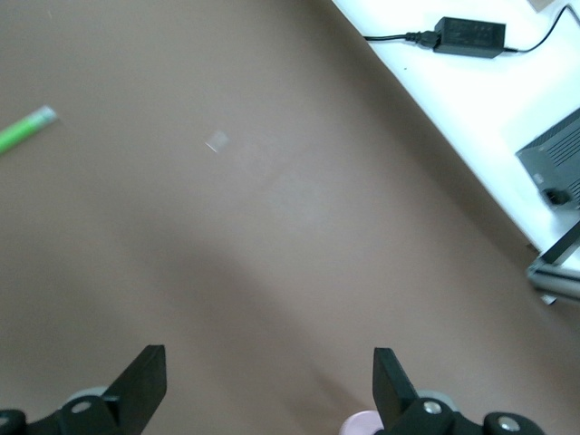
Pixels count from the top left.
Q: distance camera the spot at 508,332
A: Its depth is about 572 millimetres.
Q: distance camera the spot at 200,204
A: Its depth is about 533 millimetres.
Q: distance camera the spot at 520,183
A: Its depth is about 579 millimetres.
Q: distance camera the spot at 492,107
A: Its depth is about 573 millimetres.
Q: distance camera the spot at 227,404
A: Its depth is about 541 millimetres.
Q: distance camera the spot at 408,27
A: Its depth is about 558 millimetres.
